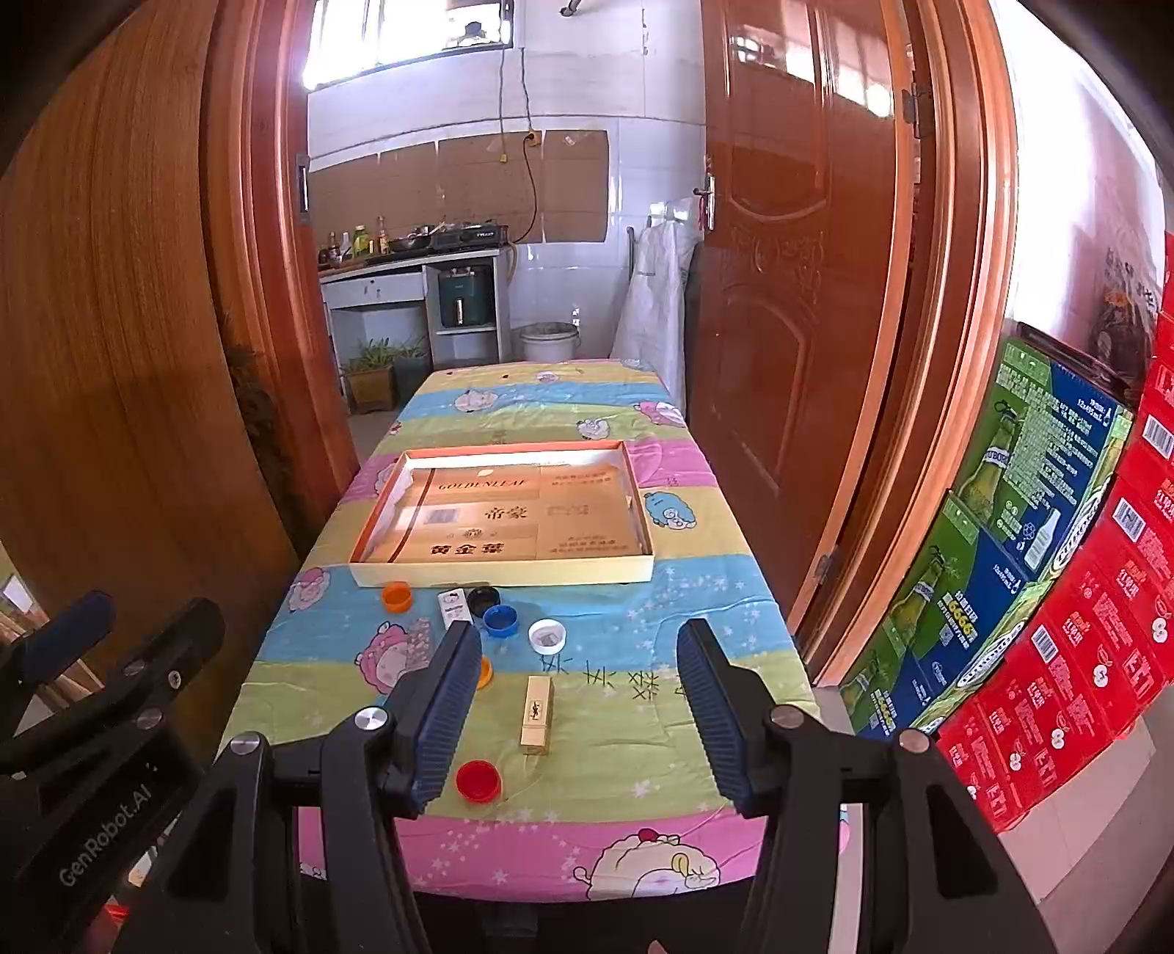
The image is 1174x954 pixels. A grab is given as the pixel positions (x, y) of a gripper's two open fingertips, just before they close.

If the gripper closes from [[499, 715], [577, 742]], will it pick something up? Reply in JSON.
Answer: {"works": true}

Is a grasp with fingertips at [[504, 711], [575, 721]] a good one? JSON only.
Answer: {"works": true}

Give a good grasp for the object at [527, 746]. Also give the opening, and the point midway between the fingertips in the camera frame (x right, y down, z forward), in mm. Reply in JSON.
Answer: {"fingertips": [[511, 715], [566, 718]], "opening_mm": 40, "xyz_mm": [-33, 151, 308]}

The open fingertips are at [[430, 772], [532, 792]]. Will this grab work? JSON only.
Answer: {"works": true}

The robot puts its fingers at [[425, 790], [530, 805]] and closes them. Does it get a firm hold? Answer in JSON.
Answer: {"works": false, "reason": "slips"}

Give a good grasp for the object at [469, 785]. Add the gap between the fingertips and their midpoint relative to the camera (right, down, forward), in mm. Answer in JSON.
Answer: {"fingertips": [[440, 767], [525, 790]], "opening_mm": 63, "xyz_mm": [-71, 184, 266]}

